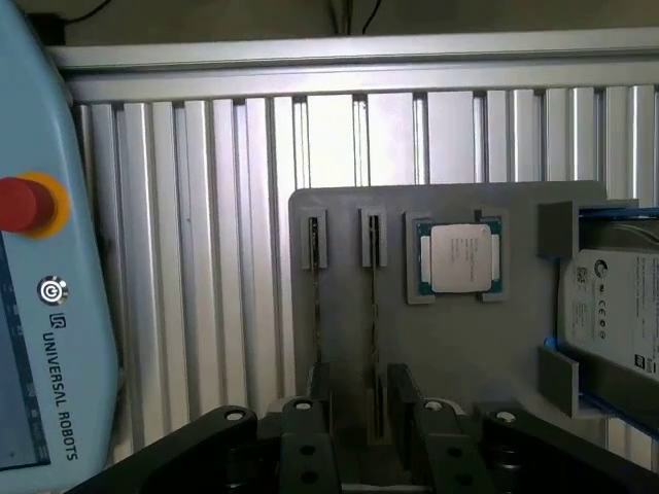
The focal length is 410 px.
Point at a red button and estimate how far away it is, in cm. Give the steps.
Position in the image: (26, 201)
Endpoints: (27, 179), (27, 232)
Span in the image = 232 - 179 = 53 px
Physical span ~ 2.8 cm
Depth = focal length * physical span / span in the image = 410 * 2.8 / 53 = 21.7 cm
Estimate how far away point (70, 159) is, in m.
0.229
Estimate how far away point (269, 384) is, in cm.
27.5
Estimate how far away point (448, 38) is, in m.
0.264
